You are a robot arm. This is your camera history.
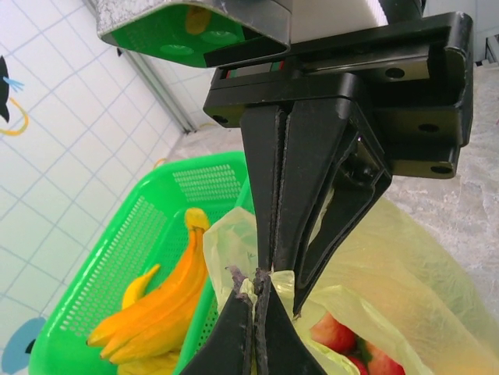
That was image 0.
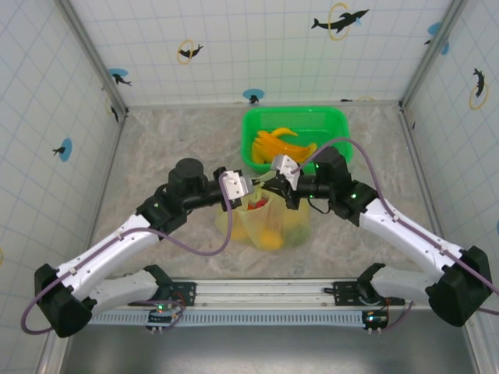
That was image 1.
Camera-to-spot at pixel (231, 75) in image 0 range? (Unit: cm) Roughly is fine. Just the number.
13
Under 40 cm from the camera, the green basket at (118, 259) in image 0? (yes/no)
no
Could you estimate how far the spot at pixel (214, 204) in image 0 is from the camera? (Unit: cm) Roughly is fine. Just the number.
58
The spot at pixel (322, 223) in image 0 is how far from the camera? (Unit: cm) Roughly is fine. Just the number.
14
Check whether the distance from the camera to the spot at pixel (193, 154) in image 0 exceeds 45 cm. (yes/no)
yes
